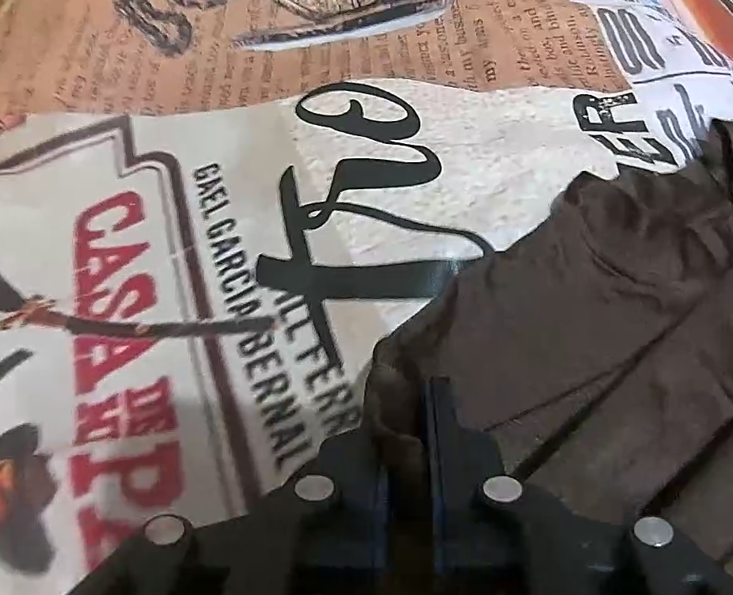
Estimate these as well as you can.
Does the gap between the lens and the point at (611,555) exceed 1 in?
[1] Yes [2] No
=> [1]
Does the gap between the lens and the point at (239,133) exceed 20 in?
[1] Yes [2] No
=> [2]
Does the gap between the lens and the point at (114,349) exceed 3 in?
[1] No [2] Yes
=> [2]
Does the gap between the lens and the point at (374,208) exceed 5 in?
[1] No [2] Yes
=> [2]
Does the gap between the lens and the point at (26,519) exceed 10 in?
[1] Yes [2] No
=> [2]
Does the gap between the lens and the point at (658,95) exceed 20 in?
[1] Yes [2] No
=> [2]
